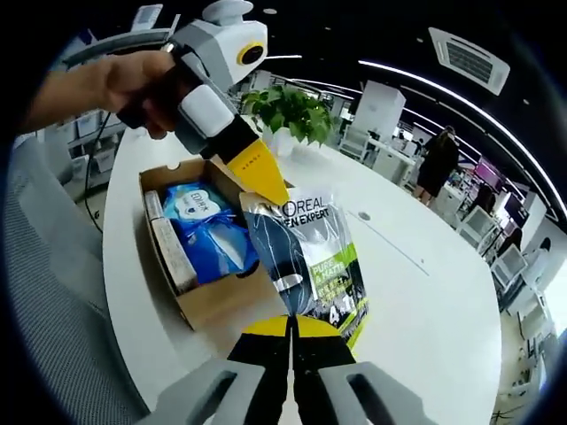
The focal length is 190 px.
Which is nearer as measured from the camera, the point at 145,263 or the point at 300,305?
the point at 300,305

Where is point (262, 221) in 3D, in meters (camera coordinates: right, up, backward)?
(-0.018, 0.004, -0.121)

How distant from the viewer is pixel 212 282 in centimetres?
14.9

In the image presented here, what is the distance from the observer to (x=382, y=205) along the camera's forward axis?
2.013 feet

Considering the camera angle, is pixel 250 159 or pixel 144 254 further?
pixel 144 254

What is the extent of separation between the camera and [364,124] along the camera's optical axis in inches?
179.47

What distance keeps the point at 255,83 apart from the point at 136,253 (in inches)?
271.26

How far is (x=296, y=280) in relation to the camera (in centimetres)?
12.2

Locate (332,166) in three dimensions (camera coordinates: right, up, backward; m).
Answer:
(0.193, 0.286, -0.816)

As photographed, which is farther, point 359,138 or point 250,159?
point 359,138

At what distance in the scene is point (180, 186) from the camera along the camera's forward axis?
1.100 feet

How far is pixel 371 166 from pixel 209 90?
11.222 ft

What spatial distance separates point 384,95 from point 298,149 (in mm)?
5212

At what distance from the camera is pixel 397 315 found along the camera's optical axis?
0.268 metres

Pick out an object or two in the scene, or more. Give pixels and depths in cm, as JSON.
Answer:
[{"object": "potted plant", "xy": [288, 111], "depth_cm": 57.5}, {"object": "grey pack", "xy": [168, 243], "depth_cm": 19.5}, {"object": "white table", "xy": [425, 292], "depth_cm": 32.6}, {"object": "cardboard shoe box", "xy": [213, 305], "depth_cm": 17.1}]

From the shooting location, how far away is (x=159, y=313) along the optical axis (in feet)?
0.591

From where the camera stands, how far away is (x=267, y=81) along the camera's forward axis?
499.1 cm

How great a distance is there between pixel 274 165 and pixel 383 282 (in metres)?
0.322
